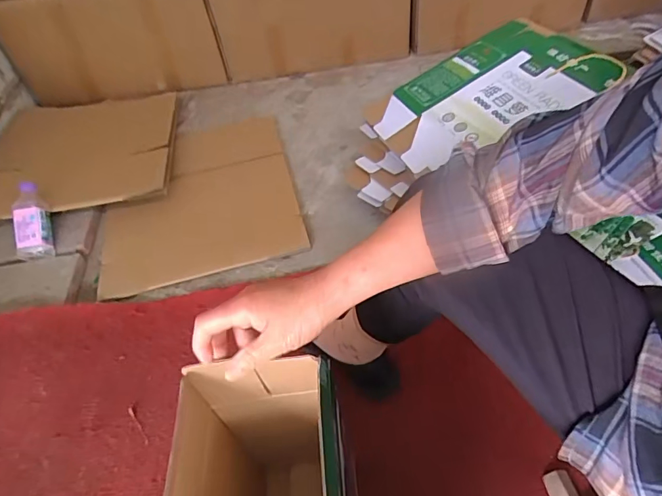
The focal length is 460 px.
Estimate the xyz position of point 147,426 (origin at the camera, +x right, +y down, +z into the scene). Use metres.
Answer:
(-0.301, 0.296, 0.777)

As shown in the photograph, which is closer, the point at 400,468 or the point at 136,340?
the point at 400,468

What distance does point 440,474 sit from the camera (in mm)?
675

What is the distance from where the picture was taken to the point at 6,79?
54.31 inches

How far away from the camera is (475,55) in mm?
1053

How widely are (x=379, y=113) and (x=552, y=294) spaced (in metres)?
1.00

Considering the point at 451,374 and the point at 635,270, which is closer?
the point at 451,374

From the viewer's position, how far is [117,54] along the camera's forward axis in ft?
4.57

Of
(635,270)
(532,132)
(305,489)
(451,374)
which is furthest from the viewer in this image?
(635,270)

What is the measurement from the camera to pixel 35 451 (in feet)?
2.51

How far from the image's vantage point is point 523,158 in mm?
337

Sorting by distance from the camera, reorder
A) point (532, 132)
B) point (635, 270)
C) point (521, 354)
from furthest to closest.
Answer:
point (635, 270) > point (521, 354) > point (532, 132)

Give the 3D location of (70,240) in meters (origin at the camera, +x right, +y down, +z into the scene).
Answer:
(-0.600, -0.018, 1.101)

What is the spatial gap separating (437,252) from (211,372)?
242 millimetres

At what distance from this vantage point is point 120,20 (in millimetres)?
1282

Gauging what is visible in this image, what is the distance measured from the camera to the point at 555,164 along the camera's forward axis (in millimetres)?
311

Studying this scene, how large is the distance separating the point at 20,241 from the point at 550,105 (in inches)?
43.74

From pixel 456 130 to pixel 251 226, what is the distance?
597 millimetres

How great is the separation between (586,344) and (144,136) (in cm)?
129.7

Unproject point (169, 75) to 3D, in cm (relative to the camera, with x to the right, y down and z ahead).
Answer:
(-50.6, -54.3, 147.5)

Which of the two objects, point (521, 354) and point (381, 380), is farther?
point (381, 380)

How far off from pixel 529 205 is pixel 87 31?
4.629 feet

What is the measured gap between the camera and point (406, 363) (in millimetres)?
723
